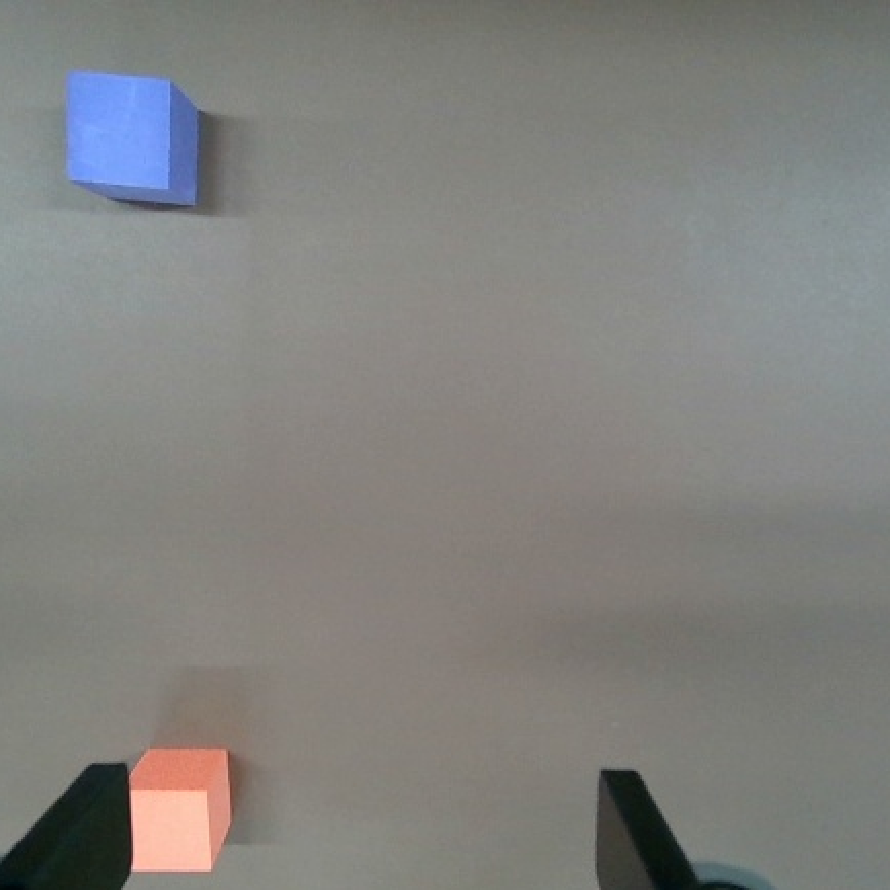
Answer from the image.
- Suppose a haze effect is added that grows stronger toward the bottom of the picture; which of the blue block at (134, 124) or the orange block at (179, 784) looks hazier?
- the orange block
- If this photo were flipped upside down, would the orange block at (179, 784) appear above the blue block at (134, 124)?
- yes
